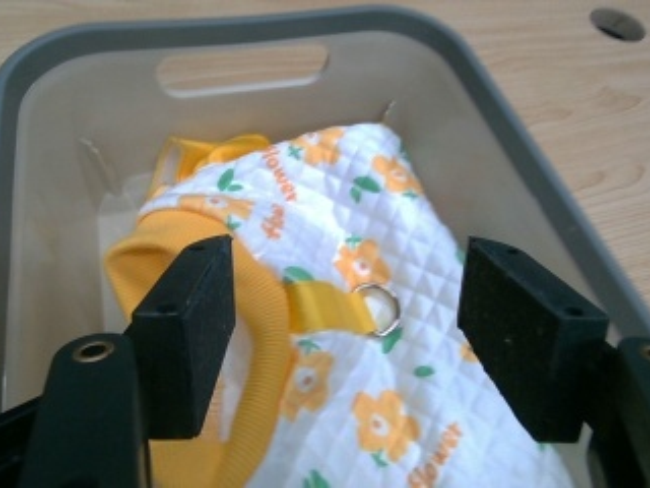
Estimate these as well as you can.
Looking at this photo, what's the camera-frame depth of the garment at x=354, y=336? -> I'd estimate 7.1 inches.
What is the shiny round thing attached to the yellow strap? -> It's a metal ring.
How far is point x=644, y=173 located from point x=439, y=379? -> Approximately 9.4 inches.
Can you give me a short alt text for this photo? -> A robot gripper reaches toward a quilted white and yellow flower-print garment in a plastic bin.
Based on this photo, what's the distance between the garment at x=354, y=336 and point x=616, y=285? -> About 3.6 inches apart.
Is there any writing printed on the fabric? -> Yes, the word "flower" is printed on it in orange letters.
